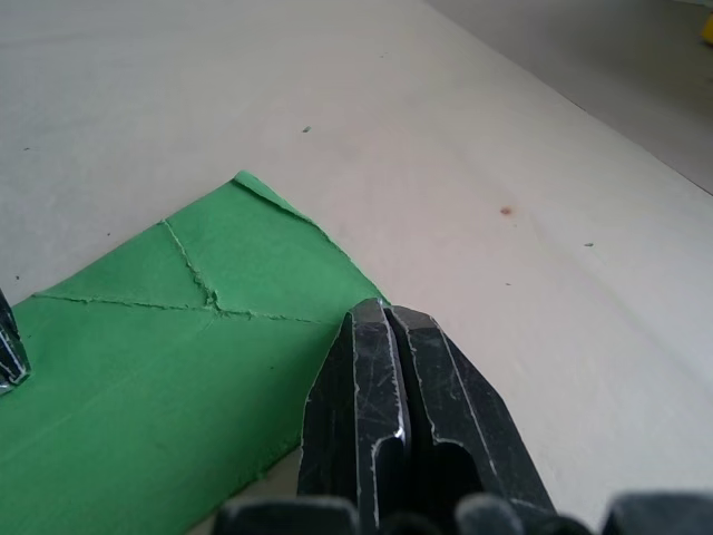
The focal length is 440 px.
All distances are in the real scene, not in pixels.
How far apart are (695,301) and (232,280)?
0.119m

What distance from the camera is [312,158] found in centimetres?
14.0

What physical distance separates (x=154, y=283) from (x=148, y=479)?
0.048 meters

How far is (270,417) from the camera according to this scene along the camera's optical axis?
91mm

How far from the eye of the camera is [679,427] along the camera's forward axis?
3.59 inches

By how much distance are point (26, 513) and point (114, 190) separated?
0.285 feet

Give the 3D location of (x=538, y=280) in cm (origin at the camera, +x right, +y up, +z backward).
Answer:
(4.8, -0.4, -11.5)

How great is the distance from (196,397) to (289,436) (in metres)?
0.023

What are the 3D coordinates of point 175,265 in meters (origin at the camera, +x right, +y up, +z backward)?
(-0.048, -0.001, -0.115)

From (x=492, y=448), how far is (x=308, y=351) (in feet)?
0.170

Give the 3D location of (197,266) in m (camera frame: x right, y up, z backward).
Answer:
(-0.042, -0.001, -0.115)

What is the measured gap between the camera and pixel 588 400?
95 millimetres

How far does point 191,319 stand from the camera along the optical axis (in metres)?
0.106

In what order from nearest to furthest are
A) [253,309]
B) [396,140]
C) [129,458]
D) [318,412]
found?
[318,412]
[129,458]
[253,309]
[396,140]

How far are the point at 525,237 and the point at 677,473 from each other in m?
0.064

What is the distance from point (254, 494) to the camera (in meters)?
0.083

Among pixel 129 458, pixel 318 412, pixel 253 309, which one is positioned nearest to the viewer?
pixel 318 412

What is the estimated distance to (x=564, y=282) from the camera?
114 mm

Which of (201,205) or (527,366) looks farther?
(201,205)

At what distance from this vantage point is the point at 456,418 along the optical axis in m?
0.062

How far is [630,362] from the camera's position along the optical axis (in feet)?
0.330

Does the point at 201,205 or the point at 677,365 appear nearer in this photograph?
the point at 677,365

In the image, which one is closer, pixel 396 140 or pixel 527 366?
pixel 527 366
